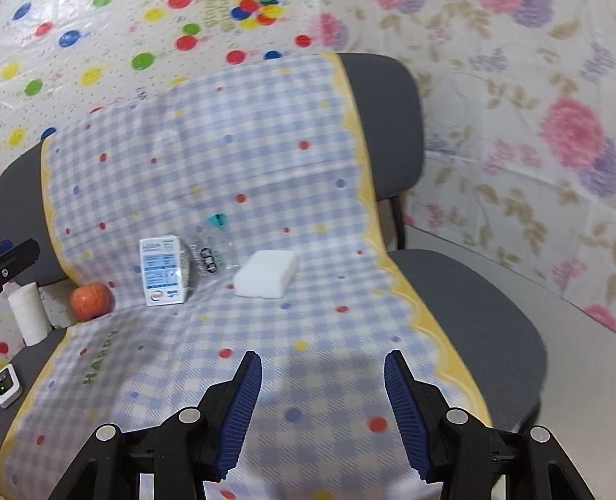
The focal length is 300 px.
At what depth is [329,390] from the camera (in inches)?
9.69

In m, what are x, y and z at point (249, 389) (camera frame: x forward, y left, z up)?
(0.097, 0.022, -0.050)

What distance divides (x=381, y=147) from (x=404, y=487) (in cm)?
45.7

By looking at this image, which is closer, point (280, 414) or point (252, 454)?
point (252, 454)

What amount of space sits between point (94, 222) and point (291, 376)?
1.359ft

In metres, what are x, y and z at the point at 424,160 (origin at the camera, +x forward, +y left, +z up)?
(0.469, -0.197, 0.160)

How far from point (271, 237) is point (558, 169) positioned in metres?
0.48

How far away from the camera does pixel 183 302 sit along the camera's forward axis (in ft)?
1.42

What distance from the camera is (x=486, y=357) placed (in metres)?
0.24

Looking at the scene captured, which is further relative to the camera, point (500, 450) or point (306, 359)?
point (306, 359)

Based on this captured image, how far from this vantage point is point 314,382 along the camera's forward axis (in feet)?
0.84

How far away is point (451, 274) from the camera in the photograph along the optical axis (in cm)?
38.0

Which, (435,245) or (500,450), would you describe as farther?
(435,245)

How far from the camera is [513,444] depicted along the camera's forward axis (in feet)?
0.19

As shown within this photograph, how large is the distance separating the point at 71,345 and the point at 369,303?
481 mm

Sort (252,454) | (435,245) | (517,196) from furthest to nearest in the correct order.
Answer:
(435,245) > (517,196) > (252,454)

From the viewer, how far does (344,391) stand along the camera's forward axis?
0.24 m

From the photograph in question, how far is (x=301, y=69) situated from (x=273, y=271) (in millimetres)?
338

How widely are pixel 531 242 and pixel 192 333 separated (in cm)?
54.4

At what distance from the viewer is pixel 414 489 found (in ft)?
0.55

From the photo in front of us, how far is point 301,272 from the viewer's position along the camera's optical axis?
459 mm

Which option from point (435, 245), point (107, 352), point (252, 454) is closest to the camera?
point (252, 454)

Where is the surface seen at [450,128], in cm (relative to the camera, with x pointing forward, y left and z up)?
(48.7, -26.5, 24.0)
